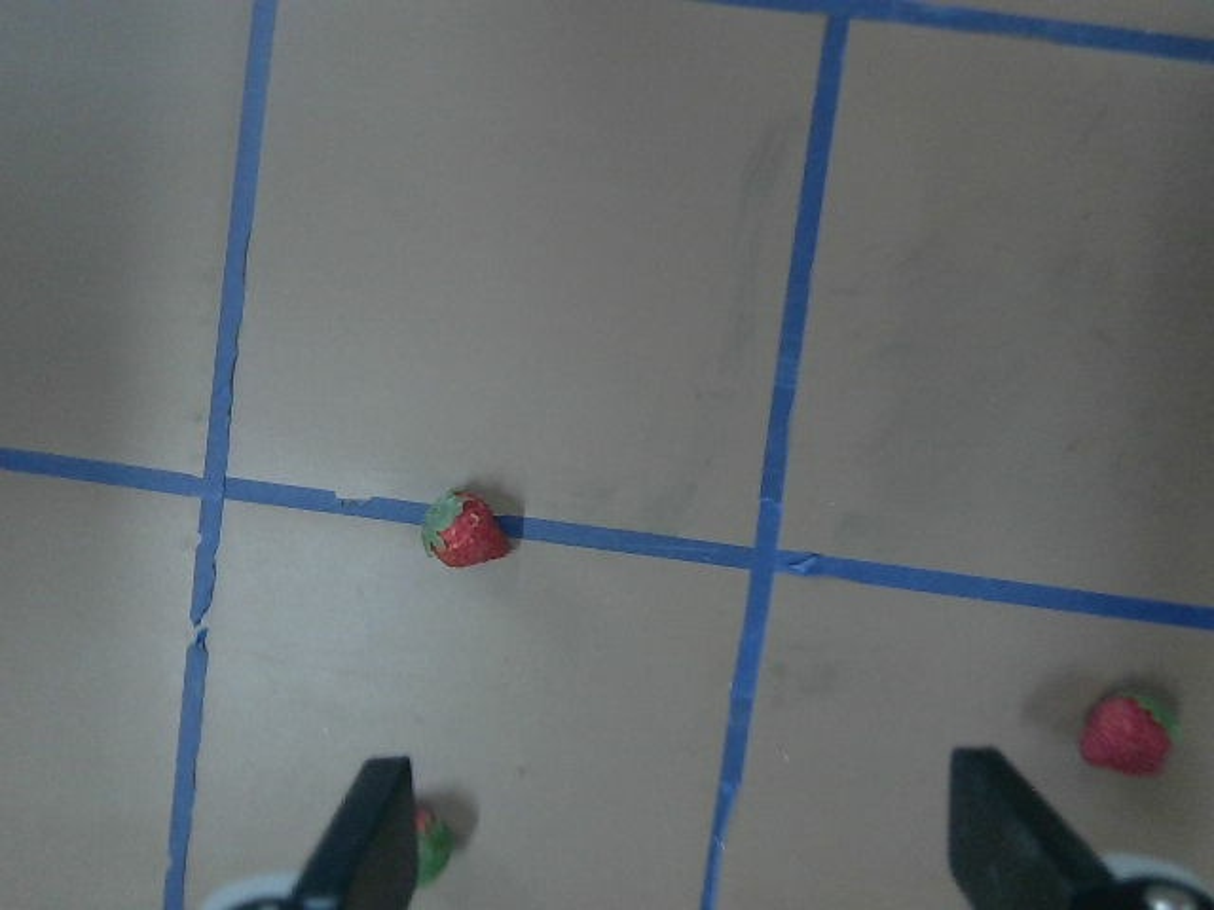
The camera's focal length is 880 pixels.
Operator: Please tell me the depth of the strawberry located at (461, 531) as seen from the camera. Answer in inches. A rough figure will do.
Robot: I'd say 14 in.
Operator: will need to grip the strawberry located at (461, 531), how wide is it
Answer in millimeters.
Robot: Around 30 mm across.
